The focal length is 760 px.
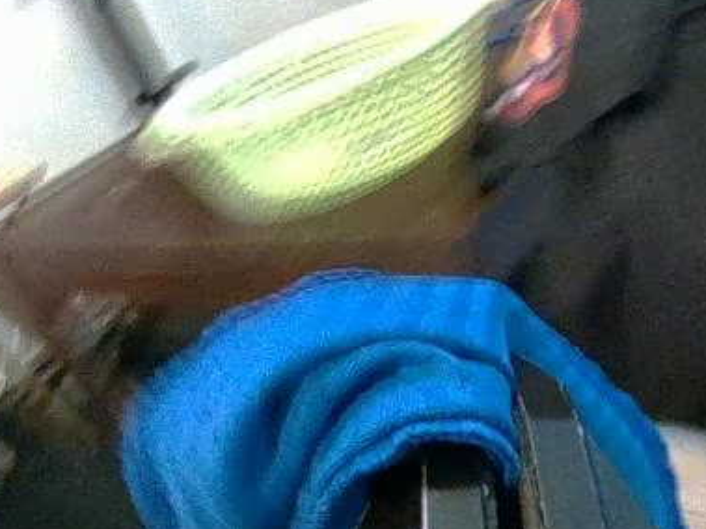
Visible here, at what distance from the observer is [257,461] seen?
0.09 m

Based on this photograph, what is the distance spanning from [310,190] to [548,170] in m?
0.20

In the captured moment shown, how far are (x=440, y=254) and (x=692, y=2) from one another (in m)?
0.20

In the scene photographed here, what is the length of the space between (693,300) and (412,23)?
443 millimetres

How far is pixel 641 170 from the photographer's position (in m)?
0.36

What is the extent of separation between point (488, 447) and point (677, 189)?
0.31 m

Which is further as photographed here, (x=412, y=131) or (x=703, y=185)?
(x=412, y=131)

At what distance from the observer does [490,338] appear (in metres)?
0.10

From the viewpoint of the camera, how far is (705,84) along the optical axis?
0.36m

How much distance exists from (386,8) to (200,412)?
682mm

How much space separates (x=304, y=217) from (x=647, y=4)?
10.80 inches

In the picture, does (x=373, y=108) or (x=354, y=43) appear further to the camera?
(x=354, y=43)

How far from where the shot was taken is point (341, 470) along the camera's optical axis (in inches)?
3.22

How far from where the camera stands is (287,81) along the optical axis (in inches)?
30.20

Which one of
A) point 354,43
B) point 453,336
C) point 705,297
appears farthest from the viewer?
point 354,43

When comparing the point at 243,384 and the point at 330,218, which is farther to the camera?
the point at 330,218

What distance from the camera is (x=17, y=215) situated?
96.9cm

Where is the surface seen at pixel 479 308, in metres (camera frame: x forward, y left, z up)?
(0.103, -0.017, -0.006)

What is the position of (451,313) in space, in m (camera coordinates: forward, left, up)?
(0.099, -0.013, -0.007)

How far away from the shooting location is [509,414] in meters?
0.08

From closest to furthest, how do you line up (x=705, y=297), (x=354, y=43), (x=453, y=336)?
(x=453, y=336), (x=705, y=297), (x=354, y=43)

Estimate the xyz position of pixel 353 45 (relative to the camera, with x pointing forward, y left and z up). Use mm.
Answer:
(750, -2, 214)

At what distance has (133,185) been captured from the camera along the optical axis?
867mm
